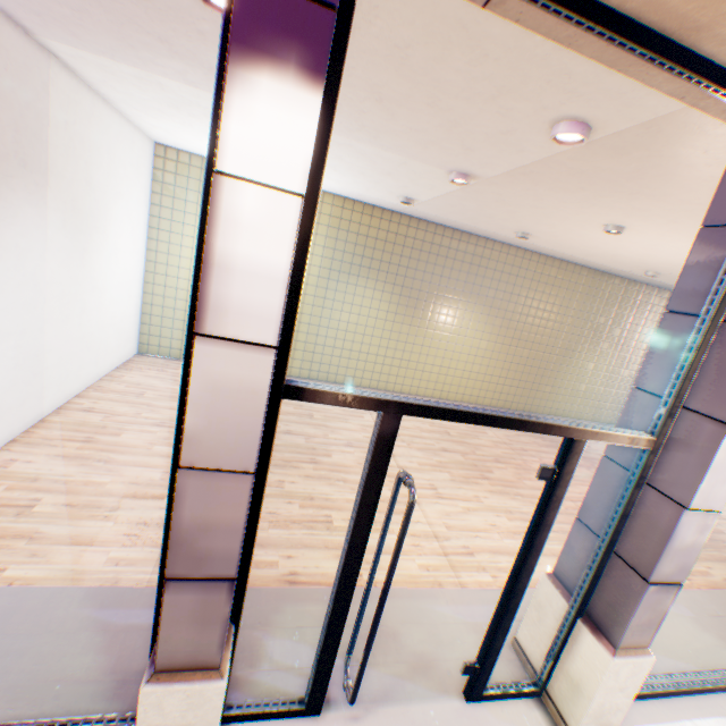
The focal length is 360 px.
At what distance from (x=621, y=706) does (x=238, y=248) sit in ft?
13.0

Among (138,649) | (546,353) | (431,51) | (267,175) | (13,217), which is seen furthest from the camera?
(546,353)

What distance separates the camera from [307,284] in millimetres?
8594

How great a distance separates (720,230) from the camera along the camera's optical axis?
2285 mm

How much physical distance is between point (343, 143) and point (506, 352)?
749cm

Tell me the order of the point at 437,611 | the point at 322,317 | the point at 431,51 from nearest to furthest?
the point at 431,51 < the point at 437,611 < the point at 322,317

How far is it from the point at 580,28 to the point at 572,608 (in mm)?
3577

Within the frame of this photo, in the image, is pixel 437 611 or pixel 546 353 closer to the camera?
pixel 437 611

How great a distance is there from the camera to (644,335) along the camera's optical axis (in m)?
11.0

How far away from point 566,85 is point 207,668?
4.05m

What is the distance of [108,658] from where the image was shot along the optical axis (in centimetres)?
250

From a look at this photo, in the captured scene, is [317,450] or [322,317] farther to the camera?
[322,317]

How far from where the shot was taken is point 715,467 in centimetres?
217

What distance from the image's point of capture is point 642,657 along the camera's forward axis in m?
2.53

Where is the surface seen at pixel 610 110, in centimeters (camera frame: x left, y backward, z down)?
(-177, -259, -180)

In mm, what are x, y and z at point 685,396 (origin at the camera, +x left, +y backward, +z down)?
(-2065, -2322, 214)

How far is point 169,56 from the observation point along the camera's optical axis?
336 cm

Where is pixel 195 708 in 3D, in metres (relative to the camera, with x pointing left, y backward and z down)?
(0.84, -1.82, 1.73)

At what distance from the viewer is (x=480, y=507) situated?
5.40 meters

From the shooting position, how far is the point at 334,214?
8281mm

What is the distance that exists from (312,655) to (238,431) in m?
2.40

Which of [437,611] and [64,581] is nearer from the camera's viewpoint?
[64,581]

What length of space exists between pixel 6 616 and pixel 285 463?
3.10 metres
